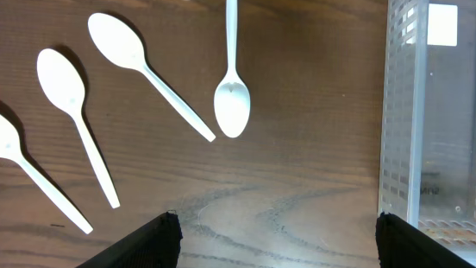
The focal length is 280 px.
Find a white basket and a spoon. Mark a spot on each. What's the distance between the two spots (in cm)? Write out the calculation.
White basket: pixel (464, 177), depth ≈ 30.8 cm
Spoon: pixel (119, 43), depth ≈ 28.4 cm
Gap in the image plane ≈ 39.5 cm
Depth gap = 30.8 - 28.4 = 2.4 cm
Straight-line distance = √(gap in the image plane² + depth gap²) = √(39.5² + 2.4²) = 39.6 cm
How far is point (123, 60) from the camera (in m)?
0.29
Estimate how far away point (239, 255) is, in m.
0.29
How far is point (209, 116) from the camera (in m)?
0.29
